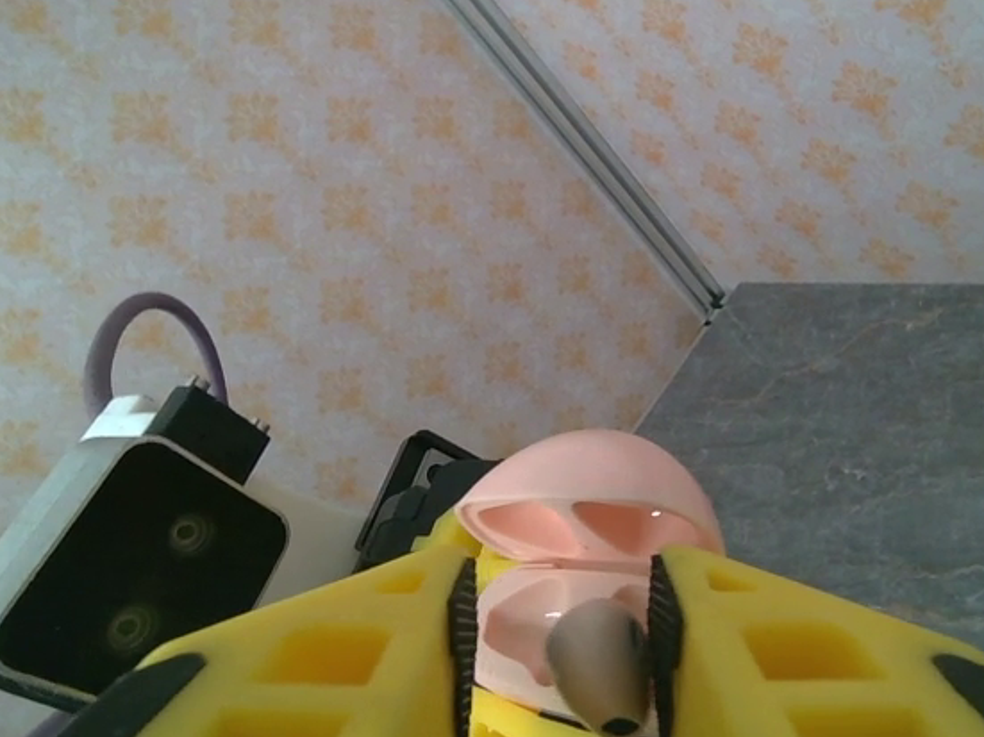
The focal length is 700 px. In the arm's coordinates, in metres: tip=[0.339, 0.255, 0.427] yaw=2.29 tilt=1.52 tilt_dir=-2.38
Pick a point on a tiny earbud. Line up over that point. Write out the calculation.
Tiny earbud: pixel (595, 645)
Spot straight below the gripper: (585, 595)
Error right in the image ≈ 0.000 m
Error up in the image ≈ -0.007 m
Image right, in the arm's axes = (cos(yaw), sin(yaw)) = (cos(2.29), sin(2.29)) = (-0.659, 0.752)
Image up, in the arm's axes = (-sin(yaw), cos(yaw)) = (-0.752, -0.659)
Move = error right × image right + error up × image up = 0.000 × (-0.659, 0.752) + (-0.007) × (-0.752, -0.659) = (0.005, 0.005) m
Target = tip + move = (0.339, 0.255) + (0.005, 0.005) = (0.344, 0.260) m
Length of the move = √(0.005² + 0.005²) = 0.007 m
Lined up before the move (within 0.02 m)? 0.007 < 0.02, so yes
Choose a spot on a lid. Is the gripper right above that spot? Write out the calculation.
Lid: pixel (599, 496)
Spot straight below the gripper: (585, 595)
Error right in the image ≈ 0.007 m
Error up in the image ≈ 0.008 m
Image right, in the arm's axes = (cos(yaw), sin(yaw)) = (cos(2.29), sin(2.29)) = (-0.659, 0.752)
Image up, in the arm's axes = (-sin(yaw), cos(yaw)) = (-0.752, -0.659)
Move = error right × image right + error up × image up = 0.007 × (-0.659, 0.752) + 0.008 × (-0.752, -0.659) = (-0.011, 0.000) m
Target = tip + move = (0.339, 0.255) + (-0.011, 0.000) = (0.328, 0.255) m
Length of the move = √((-0.011)² + 0.000²) = 0.011 m
Lined up (within 0.02 m)? 0.011 < 0.02, so yes
